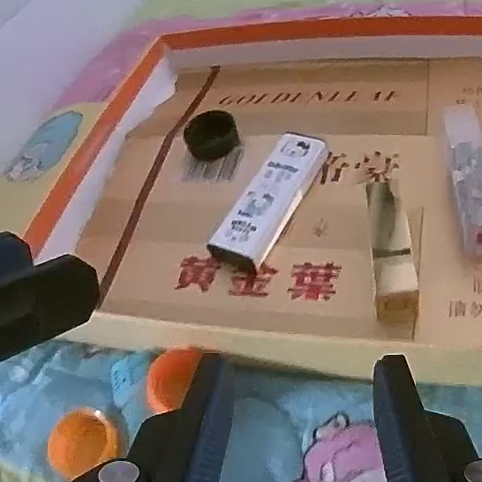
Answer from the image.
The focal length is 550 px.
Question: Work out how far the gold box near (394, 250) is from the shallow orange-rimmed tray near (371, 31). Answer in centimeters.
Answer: About 17.7 cm.

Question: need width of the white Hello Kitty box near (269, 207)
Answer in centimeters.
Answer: About 2.8 cm.

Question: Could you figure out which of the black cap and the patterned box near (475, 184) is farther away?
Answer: The black cap.

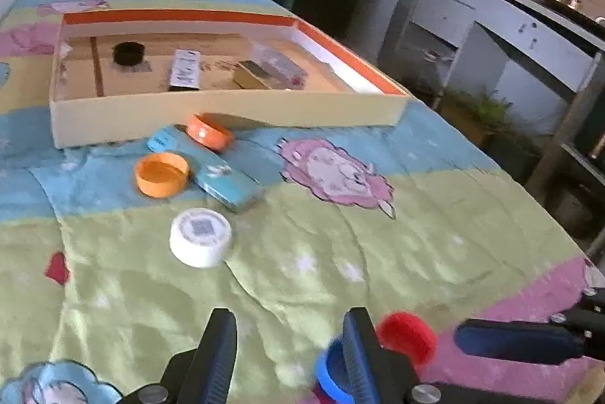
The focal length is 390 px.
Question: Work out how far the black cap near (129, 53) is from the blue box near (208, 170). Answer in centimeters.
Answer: About 17.7 cm.

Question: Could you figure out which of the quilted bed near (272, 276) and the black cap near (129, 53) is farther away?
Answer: The black cap.

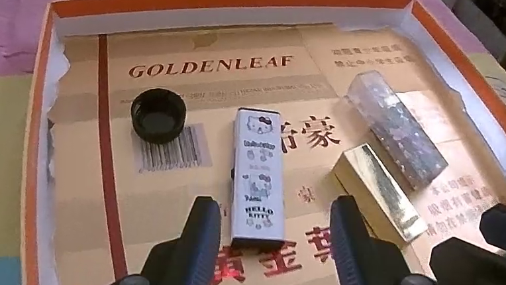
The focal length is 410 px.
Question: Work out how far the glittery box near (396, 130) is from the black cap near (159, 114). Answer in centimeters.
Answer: About 13.8 cm.

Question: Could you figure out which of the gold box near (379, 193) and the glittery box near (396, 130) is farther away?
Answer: The glittery box.

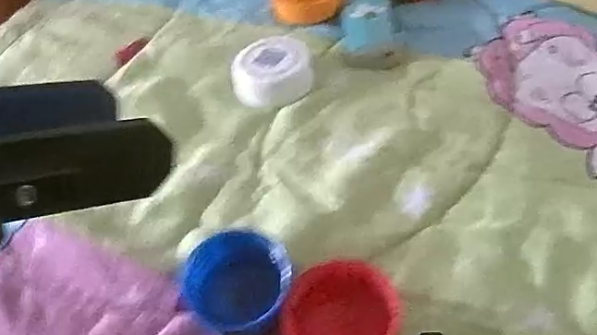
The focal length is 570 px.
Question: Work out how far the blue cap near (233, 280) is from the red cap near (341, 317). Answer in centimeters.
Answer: About 3.3 cm.

